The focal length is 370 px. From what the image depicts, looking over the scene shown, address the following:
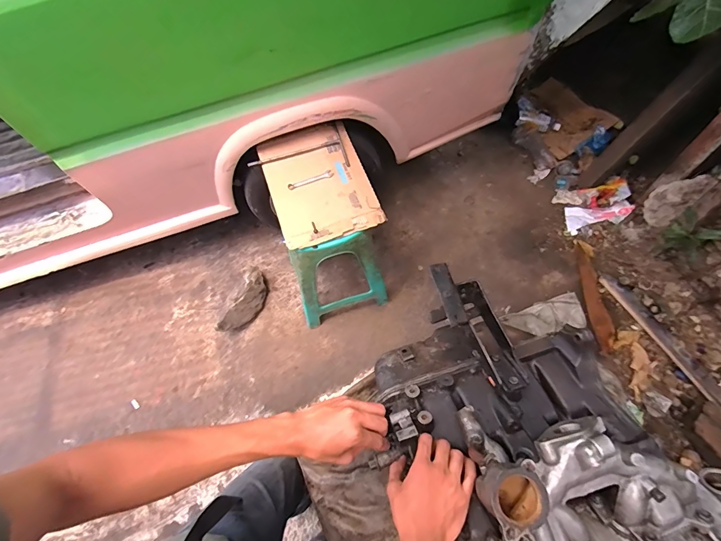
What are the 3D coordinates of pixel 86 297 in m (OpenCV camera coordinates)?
(-1.094, 0.106, 1.468)

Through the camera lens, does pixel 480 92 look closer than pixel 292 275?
Yes

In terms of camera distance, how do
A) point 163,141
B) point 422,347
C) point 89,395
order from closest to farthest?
point 422,347, point 163,141, point 89,395

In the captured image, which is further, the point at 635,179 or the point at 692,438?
the point at 635,179

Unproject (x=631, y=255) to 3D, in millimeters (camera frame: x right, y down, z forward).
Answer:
(992, -54, 1348)

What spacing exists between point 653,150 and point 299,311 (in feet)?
5.105

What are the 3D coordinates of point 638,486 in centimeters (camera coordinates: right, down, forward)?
(31.9, 24.8, 42.3)

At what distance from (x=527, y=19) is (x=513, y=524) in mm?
1191

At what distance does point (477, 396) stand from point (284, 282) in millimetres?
1020

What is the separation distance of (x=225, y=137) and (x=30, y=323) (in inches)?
44.30

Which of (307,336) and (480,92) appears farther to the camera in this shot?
(307,336)

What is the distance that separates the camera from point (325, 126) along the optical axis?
1.124 m

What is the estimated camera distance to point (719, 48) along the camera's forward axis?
42.19 inches

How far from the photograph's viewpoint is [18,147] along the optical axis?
1225 millimetres

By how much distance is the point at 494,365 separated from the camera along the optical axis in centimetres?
59.7

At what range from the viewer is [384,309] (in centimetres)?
140.3

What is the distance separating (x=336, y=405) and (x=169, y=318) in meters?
1.167

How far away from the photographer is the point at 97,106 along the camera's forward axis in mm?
898

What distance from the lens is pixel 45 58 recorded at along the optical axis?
77.7cm

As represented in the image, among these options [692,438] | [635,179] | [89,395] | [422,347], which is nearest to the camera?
[422,347]

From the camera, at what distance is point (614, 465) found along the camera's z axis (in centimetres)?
42.3

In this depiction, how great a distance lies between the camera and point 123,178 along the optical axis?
1090 mm

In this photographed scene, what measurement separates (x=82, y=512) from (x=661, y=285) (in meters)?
1.611
